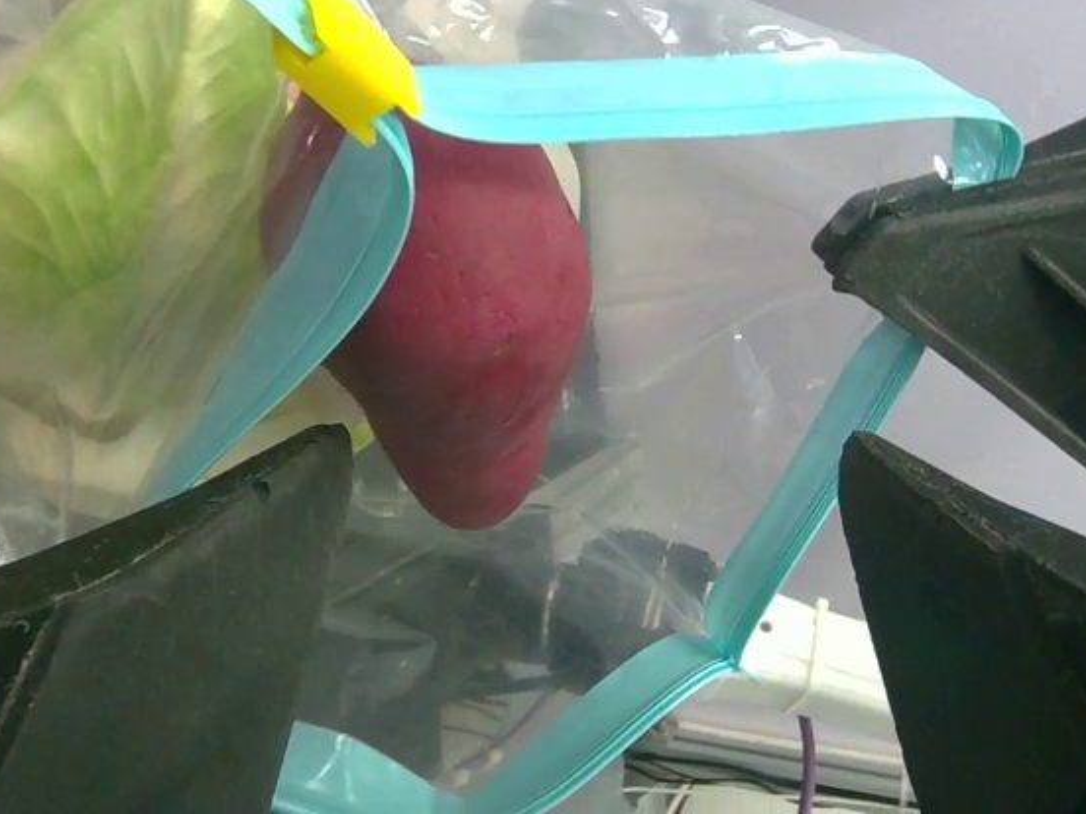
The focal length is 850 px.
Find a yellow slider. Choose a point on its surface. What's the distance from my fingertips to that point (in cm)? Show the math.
Where the fingertips would meet: at (590, 451), depth ~ 14.9 cm
Yellow slider: at (347, 58), depth ~ 10.2 cm
Forward = object depth - fingertip depth = 10.2 - 14.9 = -4.7 cm
Right of the fingertips ~ -2.8 cm
Down from the fingertips ~ -5.3 cm
Total distance = sqrt(forward**2 + right**2 + down**2) = sqrt((-4.7)**2 + (-2.8)**2 + (-5.3)**2) = 7.6 cm
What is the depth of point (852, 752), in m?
0.734
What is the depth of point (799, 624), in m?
0.461
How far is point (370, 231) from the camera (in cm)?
11.9
